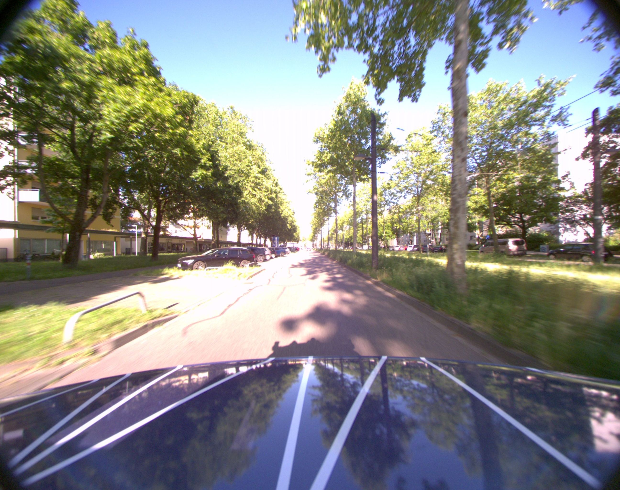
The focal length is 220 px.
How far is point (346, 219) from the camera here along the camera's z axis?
262 feet

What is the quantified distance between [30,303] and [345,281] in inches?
395

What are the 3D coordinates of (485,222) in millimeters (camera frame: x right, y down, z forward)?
(34032, -4952, 42528)

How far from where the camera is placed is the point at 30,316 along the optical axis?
15.6 feet

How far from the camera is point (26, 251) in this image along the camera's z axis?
867 inches

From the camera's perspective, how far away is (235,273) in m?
11.7

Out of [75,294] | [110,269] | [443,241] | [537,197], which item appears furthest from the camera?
[443,241]

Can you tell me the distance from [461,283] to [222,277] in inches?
371

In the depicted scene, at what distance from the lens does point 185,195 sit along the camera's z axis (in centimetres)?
1628

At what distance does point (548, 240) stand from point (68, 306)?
177 feet

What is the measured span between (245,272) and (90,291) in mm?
6211

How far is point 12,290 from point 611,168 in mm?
34929

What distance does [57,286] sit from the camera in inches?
316

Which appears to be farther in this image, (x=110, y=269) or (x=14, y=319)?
(x=110, y=269)

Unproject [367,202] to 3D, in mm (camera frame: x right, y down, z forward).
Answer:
(14330, -11566, 55963)

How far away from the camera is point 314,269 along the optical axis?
15.2 meters

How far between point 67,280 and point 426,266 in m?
15.6

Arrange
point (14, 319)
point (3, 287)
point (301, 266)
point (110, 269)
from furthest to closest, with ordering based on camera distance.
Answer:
point (301, 266) > point (110, 269) > point (3, 287) > point (14, 319)

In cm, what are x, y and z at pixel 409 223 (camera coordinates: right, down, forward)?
(2455, -592, 5446)

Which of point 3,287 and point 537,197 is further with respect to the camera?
point 537,197

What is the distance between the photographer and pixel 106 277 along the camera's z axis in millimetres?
10336

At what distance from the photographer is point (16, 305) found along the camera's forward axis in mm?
5703

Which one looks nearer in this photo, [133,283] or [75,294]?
[75,294]
